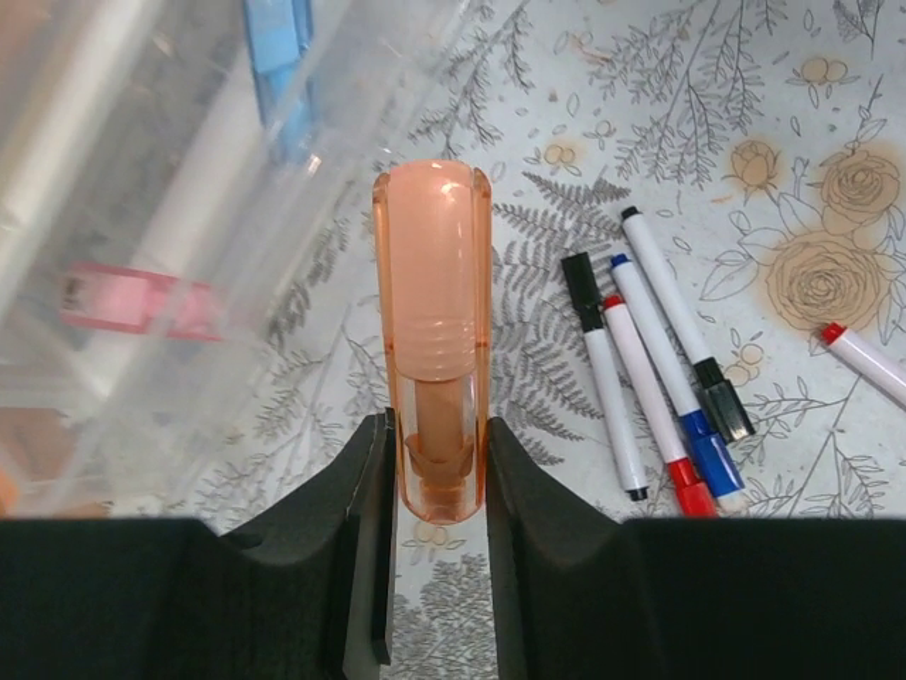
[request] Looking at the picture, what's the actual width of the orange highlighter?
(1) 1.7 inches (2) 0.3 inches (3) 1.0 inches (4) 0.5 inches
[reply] 3
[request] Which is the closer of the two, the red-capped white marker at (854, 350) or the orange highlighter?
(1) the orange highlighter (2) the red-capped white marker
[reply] 1
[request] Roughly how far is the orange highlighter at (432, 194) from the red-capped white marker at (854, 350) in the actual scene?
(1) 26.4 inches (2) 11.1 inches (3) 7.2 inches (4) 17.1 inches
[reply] 3
